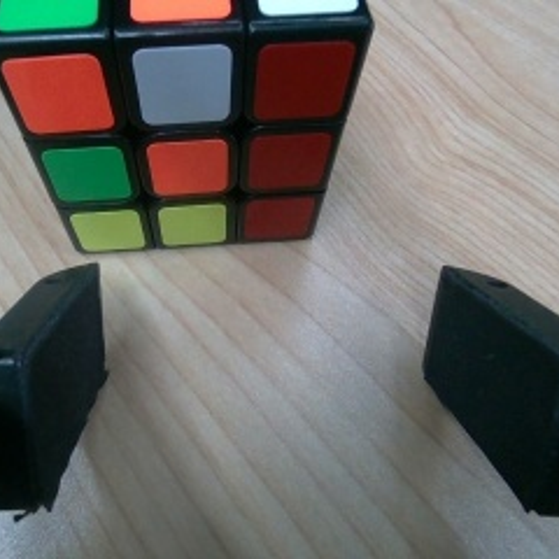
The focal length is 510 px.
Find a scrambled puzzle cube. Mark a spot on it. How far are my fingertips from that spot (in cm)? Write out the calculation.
Where the fingertips would meet: at (255, 308), depth: about 11.2 cm
Scrambled puzzle cube: at (180, 98), depth: about 7.2 cm
Ahead = object depth - fingertip depth = 7.2 - 11.2 = -4.0 cm
Right of the fingertips: about -1.4 cm
Down from the fingertips: about -3.2 cm
Distance = sqrt(ahead^2 + right^2 + down^2) = sqrt((-4.0)^2 + (-1.4)^2 + (-3.2)^2) = 5.3 cm
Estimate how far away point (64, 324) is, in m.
0.071
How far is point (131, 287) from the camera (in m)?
0.114
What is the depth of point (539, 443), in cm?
6.5
